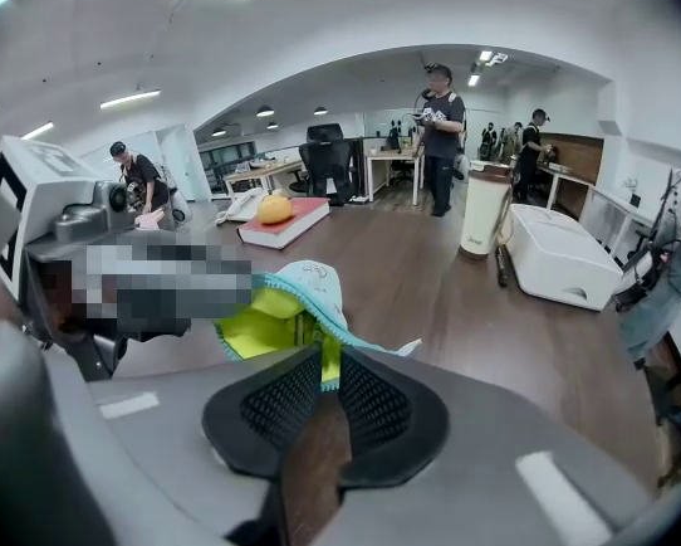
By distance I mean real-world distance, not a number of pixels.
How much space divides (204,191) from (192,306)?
19.867 feet

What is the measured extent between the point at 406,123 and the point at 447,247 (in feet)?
18.413

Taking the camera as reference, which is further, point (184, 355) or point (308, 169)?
point (308, 169)

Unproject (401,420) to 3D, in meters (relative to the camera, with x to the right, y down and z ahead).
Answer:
(0.023, 0.056, 0.061)

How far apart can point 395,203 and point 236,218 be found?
8.489 ft

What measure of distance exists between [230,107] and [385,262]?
471.5 centimetres

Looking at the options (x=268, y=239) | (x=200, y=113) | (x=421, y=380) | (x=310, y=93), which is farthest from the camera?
(x=310, y=93)

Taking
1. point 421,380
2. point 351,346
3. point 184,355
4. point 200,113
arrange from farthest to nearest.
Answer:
point 200,113, point 184,355, point 351,346, point 421,380

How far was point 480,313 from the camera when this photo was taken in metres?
0.252

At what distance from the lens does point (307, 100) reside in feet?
12.486

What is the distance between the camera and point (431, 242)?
0.426 meters

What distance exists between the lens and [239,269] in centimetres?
11.1

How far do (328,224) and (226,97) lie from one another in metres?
4.432

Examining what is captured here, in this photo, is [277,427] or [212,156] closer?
[277,427]

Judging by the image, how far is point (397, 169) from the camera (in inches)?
137.60

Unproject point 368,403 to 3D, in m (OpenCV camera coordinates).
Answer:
(0.014, 0.063, 0.083)

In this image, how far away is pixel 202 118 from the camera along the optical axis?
2.967 m

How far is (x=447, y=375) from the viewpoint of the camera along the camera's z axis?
0.073m

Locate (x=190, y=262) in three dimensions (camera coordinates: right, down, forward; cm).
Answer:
(-8.7, -0.5, 9.2)

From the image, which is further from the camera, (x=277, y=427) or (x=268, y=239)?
(x=268, y=239)

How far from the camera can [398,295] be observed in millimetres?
307

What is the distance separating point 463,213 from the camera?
2.285 metres

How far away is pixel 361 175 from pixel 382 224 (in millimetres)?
2344
